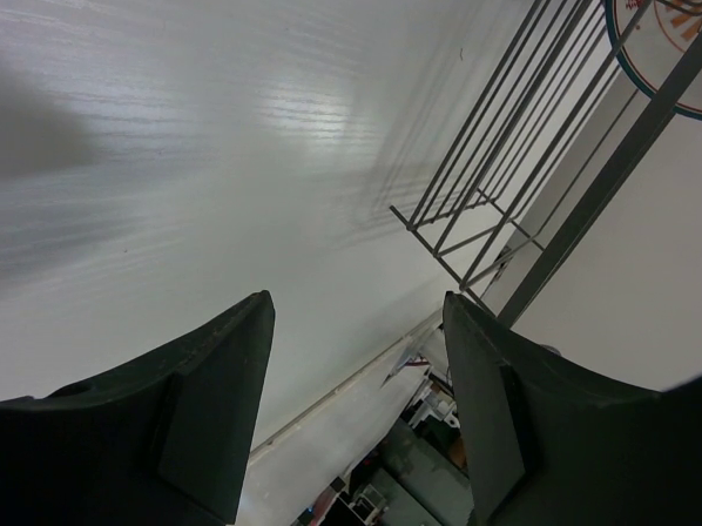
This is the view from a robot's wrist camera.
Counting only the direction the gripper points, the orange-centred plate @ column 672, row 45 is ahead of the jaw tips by 0.252 metres.
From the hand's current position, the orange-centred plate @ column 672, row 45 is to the right.
